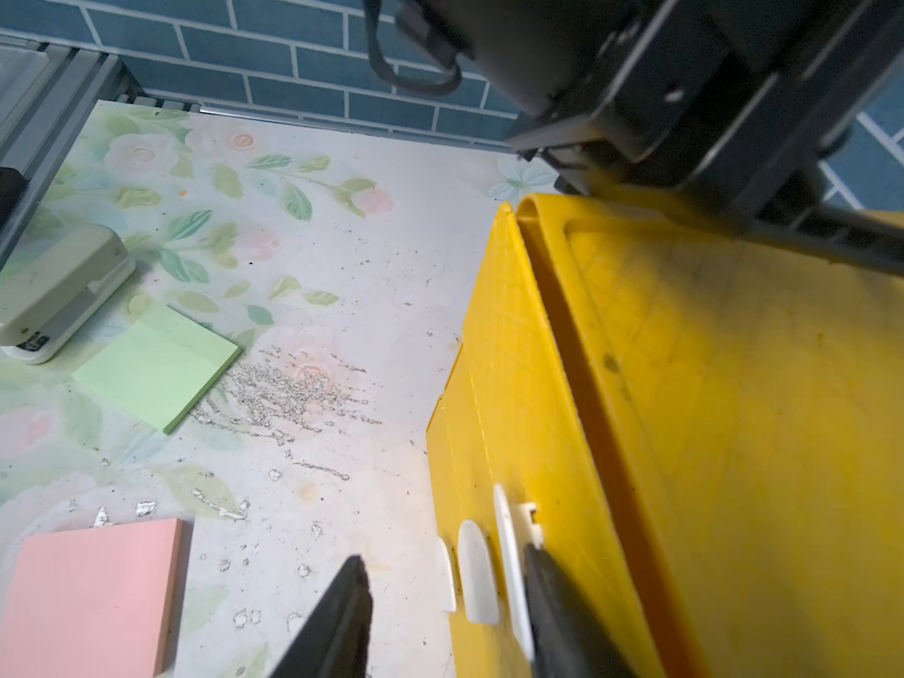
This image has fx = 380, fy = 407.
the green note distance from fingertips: 29 cm.
